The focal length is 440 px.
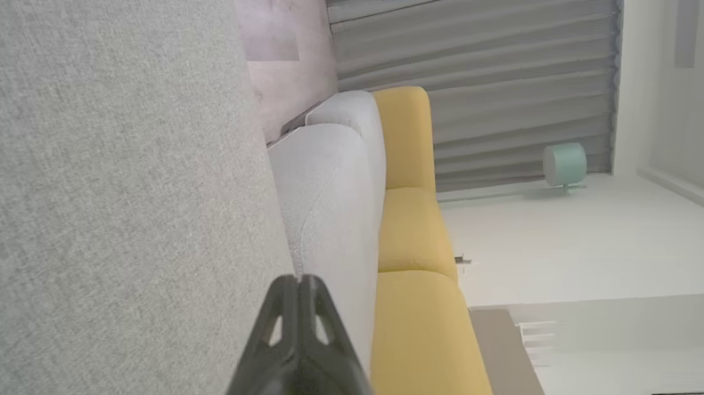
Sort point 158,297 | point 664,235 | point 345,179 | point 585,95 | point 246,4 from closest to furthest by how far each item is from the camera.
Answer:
point 158,297 → point 345,179 → point 246,4 → point 664,235 → point 585,95

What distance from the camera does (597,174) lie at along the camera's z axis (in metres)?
3.632

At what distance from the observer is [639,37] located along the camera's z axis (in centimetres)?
327.8

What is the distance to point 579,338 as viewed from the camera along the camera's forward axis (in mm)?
1976

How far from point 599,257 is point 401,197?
105.4 cm

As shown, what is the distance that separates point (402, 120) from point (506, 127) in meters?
1.184

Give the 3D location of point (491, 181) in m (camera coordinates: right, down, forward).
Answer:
(1.117, -0.121, 3.735)

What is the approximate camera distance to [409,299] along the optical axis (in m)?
1.535

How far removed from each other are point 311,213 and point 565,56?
130.34 inches

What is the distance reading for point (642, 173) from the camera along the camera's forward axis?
346.0 cm

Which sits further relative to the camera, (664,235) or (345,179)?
(664,235)

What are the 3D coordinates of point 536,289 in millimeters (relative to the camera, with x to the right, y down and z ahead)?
(848, 430, 2080)

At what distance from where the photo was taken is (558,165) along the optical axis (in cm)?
315.7

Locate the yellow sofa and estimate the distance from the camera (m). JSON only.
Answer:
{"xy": [429, 342], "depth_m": 1.270}

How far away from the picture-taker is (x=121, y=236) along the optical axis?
0.566 ft

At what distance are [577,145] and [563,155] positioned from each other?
11.1 centimetres

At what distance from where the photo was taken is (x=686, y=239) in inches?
93.48

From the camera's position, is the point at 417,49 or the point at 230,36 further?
the point at 417,49
